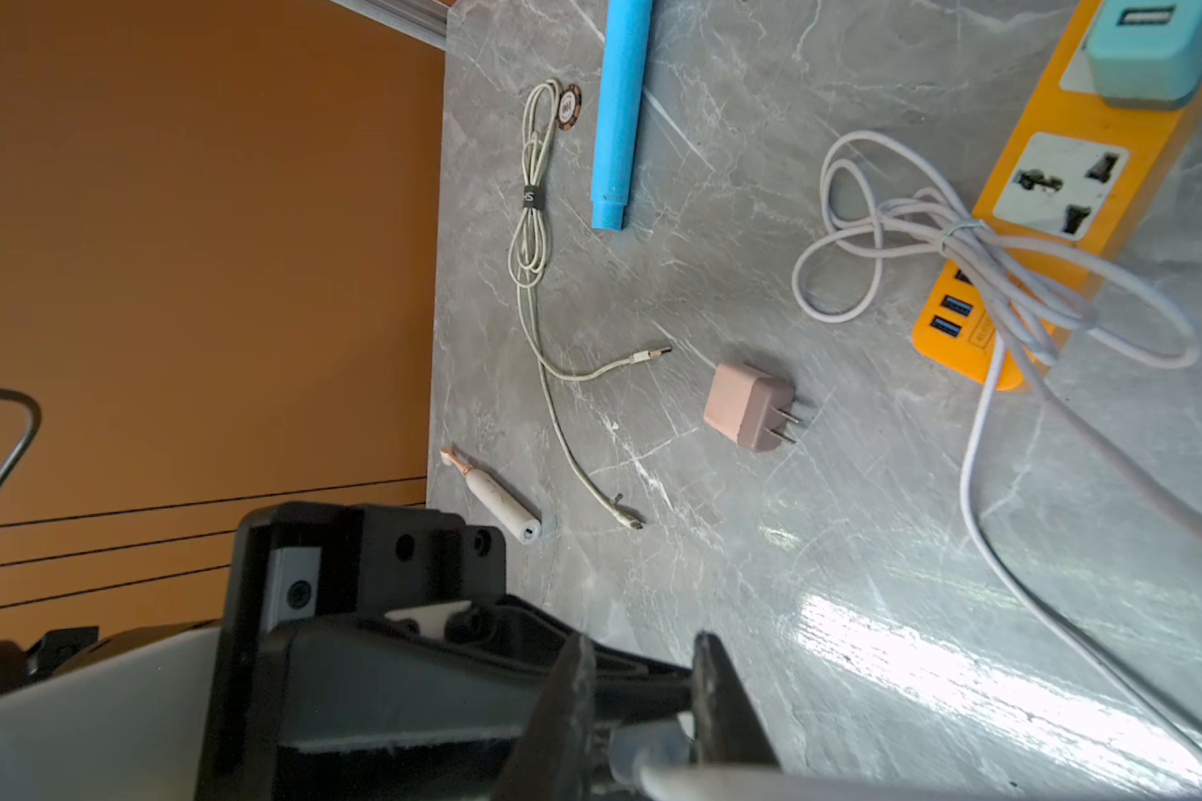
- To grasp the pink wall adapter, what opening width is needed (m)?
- Roughly 0.051 m
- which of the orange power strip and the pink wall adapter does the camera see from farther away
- The pink wall adapter
